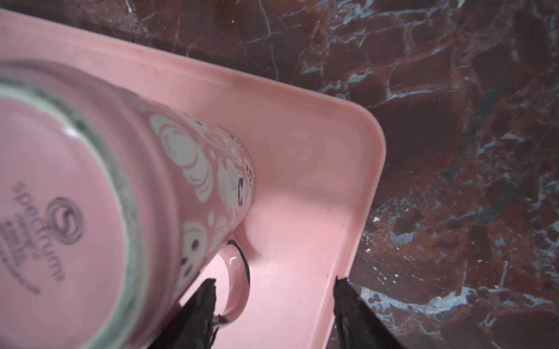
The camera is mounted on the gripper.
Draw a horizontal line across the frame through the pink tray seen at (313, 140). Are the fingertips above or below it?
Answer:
The fingertips appear below the pink tray seen at (313, 140) in the frame.
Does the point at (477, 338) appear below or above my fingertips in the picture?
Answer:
In the picture, the point at (477, 338) is below the fingertips.
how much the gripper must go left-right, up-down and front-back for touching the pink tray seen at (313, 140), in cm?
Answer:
About 3.0cm to the right, 4.2cm up and 8.8cm forward.
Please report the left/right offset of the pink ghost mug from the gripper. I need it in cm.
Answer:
Probably 3.6cm to the left.
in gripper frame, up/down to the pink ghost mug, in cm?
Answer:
Looks like 5.8cm up.
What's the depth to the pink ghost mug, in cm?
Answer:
Depth: 4.7cm.
